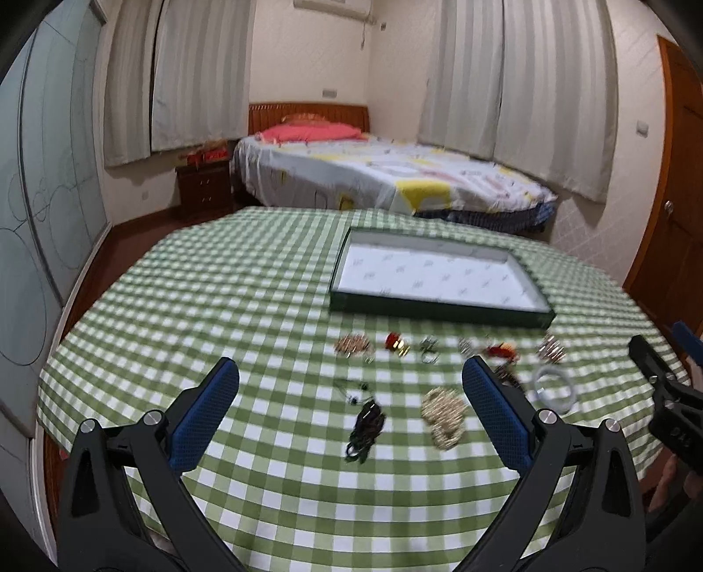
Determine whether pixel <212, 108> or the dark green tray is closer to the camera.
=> dark green tray
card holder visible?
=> No.
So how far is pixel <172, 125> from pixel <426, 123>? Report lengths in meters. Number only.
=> 2.20
